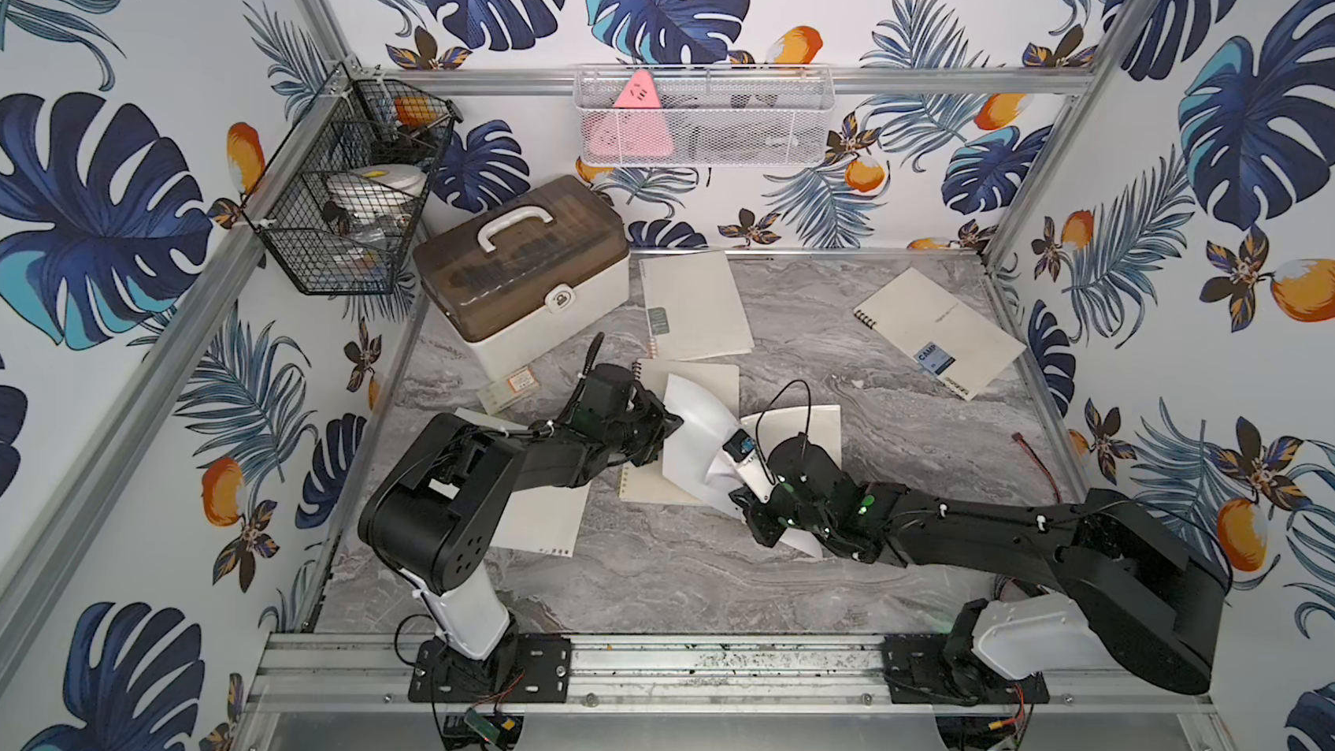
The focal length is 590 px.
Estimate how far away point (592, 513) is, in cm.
89.5
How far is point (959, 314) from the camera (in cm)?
114.2
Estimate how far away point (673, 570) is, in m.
0.844
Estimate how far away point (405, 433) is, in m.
0.979
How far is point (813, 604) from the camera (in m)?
0.817
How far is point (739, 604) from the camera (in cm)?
81.5
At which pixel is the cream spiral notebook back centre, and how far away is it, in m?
(692, 309), 1.141 m
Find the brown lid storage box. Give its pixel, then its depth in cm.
(517, 276), 91.9 cm
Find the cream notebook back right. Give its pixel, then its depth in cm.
(949, 339), 110.5 cm
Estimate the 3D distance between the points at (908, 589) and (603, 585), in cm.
43.2
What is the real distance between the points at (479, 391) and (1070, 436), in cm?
103.6
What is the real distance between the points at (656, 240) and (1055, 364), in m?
0.804
